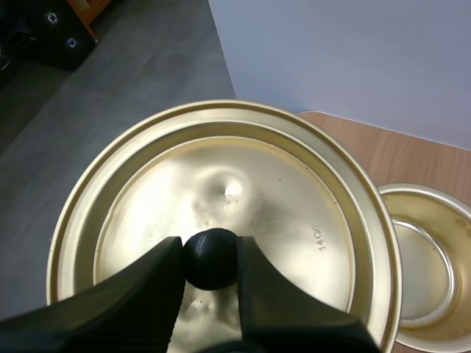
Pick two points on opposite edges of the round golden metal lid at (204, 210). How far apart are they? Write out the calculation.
Actual size: about 15.3 cm
Endpoints: (72, 191), (395, 238)
Size in the image = sqrt((395 - 72)^2 + (238 - 191)^2) = 326 px
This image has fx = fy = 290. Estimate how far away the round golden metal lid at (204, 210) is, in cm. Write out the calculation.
Depth = focal length * actual size / size in the image = 290 * 15.3 / 326 = 13.6 cm
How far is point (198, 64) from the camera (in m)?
1.65
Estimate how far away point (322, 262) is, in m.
0.14
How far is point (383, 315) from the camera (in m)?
0.12
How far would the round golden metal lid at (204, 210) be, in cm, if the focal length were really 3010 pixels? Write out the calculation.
Depth = focal length * actual size / size in the image = 3010 * 15.3 / 326 = 141.3 cm
